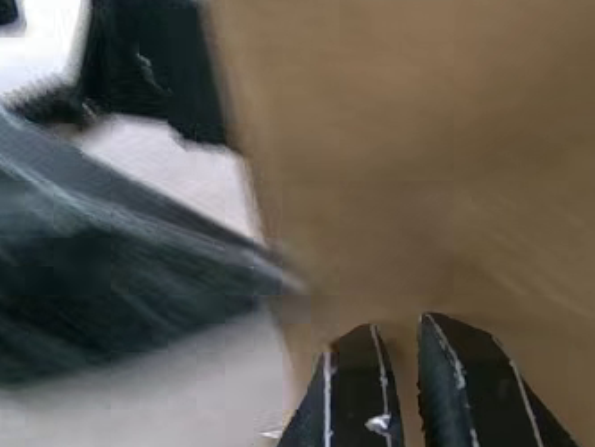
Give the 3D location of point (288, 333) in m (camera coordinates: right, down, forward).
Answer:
(-0.001, 0.015, 0.098)

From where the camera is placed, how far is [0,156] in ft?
0.27

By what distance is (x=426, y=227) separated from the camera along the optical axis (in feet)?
0.29

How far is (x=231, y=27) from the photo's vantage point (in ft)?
0.28

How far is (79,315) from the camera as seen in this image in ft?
0.25

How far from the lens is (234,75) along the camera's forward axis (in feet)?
0.29

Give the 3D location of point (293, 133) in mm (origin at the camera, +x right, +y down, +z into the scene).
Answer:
(0, -11, 89)

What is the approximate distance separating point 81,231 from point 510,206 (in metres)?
0.05

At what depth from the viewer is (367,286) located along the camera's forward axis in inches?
3.69

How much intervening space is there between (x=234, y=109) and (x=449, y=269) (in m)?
0.04

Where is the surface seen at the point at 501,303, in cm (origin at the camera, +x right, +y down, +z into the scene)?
(2.7, 1.0, 9.0)

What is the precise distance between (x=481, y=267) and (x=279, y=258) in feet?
0.09

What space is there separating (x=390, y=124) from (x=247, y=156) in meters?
0.02

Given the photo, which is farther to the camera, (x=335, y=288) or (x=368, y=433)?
(x=335, y=288)

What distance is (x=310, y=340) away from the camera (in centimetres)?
9.8

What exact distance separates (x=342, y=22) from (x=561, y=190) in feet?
0.11

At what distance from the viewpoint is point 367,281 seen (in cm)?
9.4

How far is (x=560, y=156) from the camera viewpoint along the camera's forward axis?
83 mm
